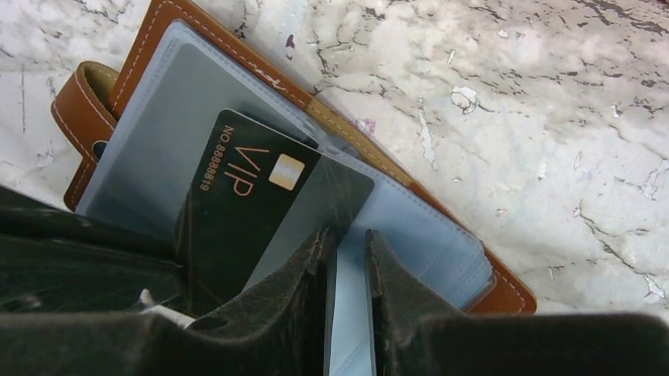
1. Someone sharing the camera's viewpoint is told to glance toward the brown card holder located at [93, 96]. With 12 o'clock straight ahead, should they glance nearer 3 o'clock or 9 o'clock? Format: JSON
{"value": "9 o'clock"}
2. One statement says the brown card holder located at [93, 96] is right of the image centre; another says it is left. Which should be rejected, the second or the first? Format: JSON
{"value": "the first"}
